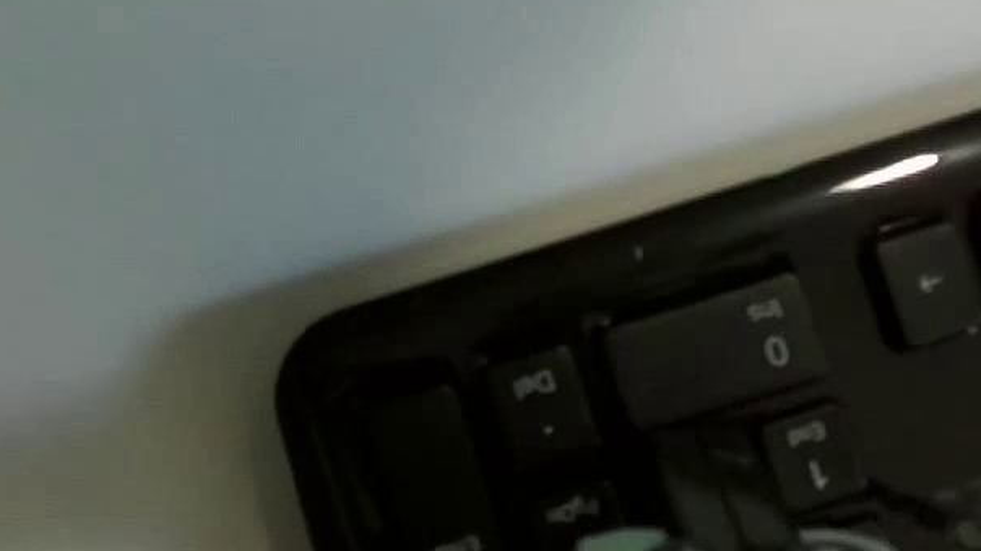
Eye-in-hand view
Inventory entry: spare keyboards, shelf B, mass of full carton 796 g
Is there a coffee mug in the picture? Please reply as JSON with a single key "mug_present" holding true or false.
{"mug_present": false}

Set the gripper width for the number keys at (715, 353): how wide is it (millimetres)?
17 mm

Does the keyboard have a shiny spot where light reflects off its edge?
Yes, there is a bright reflection on the keyboard's glossy edge.

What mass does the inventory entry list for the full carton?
The entry lists the full carton at 796 g.

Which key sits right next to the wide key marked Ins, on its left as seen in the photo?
The key marked Del with a dot is next to it on the left.

